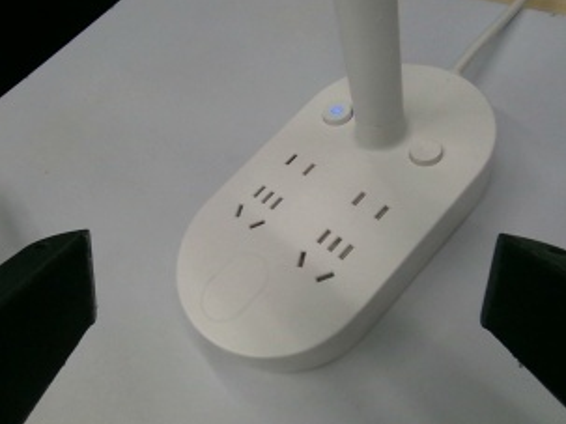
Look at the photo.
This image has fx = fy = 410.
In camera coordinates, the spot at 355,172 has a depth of 197 millimeters.
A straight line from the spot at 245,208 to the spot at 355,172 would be 56 millimeters long.
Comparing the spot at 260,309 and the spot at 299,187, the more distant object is the spot at 299,187.
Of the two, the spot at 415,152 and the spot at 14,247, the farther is the spot at 14,247.
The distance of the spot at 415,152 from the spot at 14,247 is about 284 millimeters.
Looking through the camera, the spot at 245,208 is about 205 millimeters away.
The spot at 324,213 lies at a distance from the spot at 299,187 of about 20 millimeters.
